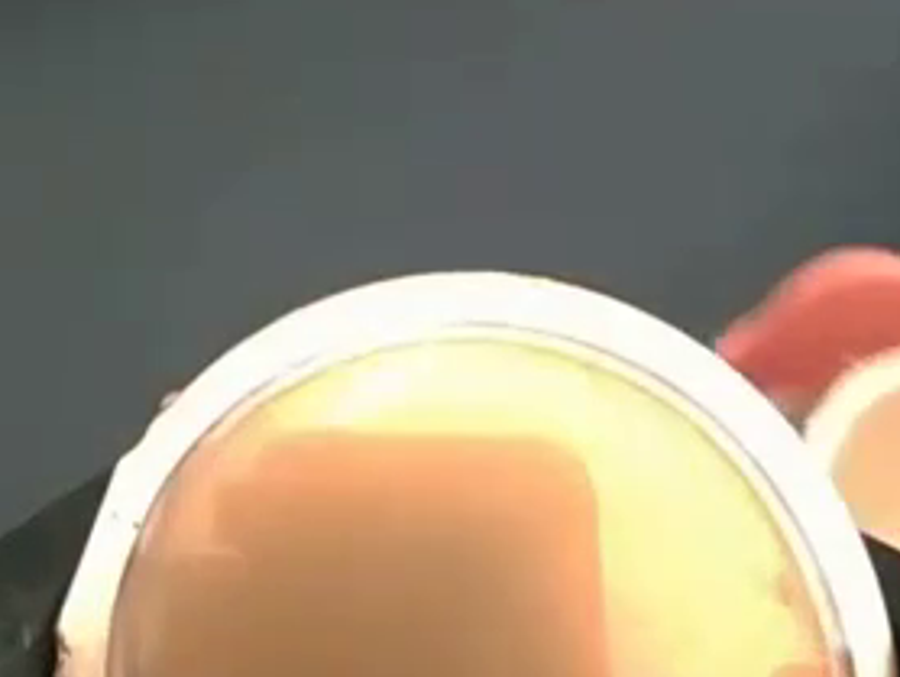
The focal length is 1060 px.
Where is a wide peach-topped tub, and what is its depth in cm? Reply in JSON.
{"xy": [474, 623], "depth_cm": 7.3}
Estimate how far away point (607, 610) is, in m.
0.073
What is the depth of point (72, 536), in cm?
8.6
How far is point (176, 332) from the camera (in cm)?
30.4
